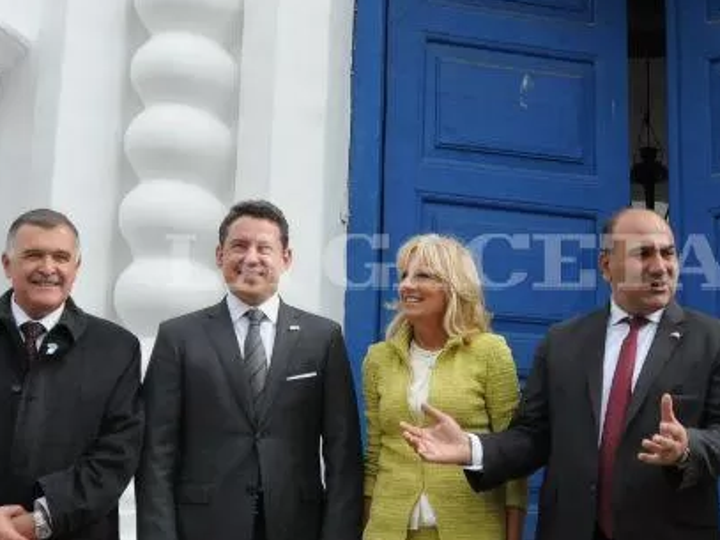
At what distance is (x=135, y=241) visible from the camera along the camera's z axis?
463cm

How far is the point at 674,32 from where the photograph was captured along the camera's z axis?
533 cm

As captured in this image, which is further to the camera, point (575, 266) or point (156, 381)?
point (575, 266)

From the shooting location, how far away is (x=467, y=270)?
335cm

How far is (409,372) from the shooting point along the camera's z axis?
3.35m

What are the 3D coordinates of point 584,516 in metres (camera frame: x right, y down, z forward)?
(0.51, 0.55, 3.14)

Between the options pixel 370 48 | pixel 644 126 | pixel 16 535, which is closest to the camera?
pixel 16 535

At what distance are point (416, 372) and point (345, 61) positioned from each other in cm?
195

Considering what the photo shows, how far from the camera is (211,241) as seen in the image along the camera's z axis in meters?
4.65

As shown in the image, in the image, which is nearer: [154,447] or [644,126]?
[154,447]

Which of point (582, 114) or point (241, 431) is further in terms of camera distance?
point (582, 114)

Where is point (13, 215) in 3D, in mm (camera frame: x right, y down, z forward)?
(-1213, -193, 5022)

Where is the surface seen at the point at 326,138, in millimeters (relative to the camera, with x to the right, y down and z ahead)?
(-111, -439, 4726)

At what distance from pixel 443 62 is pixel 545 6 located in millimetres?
508

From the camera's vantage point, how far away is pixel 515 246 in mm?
5064

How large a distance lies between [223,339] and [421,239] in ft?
1.71

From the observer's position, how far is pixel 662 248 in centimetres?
327

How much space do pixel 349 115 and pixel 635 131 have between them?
12.5 feet

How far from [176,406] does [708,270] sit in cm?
247

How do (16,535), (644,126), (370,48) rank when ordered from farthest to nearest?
(644,126) → (370,48) → (16,535)

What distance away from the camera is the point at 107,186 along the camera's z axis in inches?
187

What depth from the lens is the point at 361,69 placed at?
505 centimetres

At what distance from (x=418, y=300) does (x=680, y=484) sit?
0.74 meters
